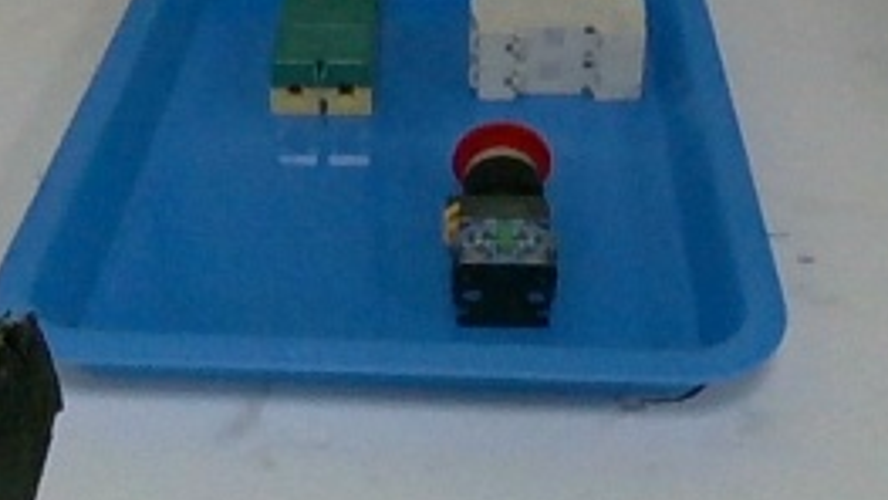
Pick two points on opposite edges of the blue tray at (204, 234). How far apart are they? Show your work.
Real span ≈ 26.0 cm
Opposite edges: (69, 134), (743, 164)
Span in the image = √((743 - 69)² + (164 - 134)²) = 675 px
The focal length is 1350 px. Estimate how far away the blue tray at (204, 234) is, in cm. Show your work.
Distance = focal length · real span / span in the image = 1350 · 26.0 / 675 = 52.0 cm
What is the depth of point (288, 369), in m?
0.428
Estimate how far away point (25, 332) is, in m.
0.096
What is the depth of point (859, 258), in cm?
51.5
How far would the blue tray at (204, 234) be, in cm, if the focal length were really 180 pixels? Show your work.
Distance = focal length · real span / span in the image = 180 · 26.0 / 675 = 6.9 cm
